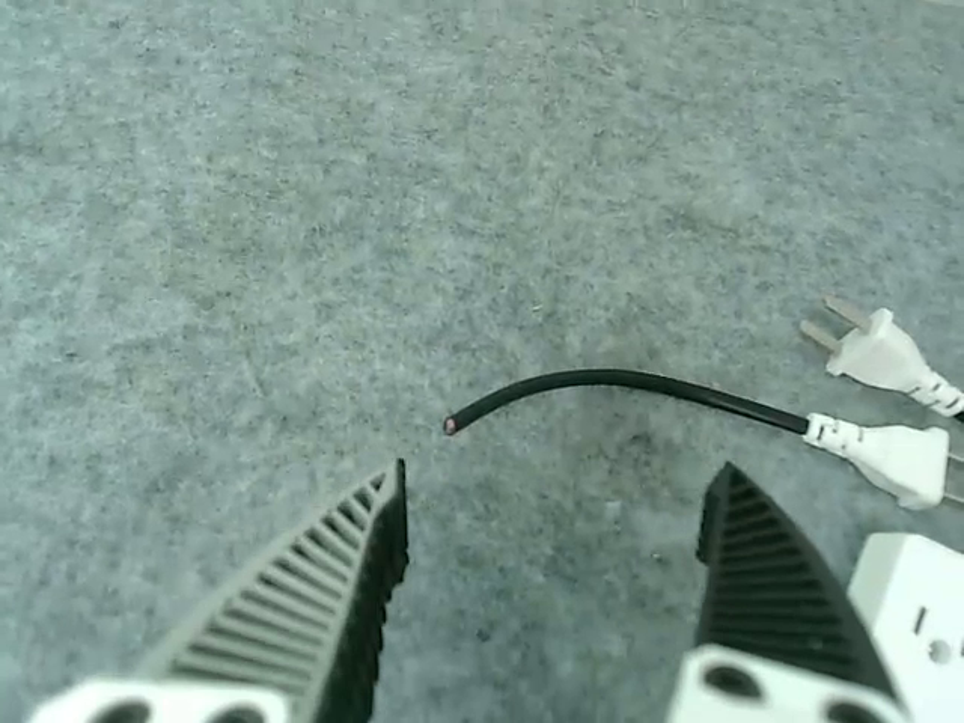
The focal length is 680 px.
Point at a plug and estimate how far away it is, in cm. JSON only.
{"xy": [878, 354], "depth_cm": 21.3}
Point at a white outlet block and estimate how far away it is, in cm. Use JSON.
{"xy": [906, 591], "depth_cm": 16.6}
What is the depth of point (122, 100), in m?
0.240
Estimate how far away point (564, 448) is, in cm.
19.9
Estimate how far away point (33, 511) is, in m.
0.172
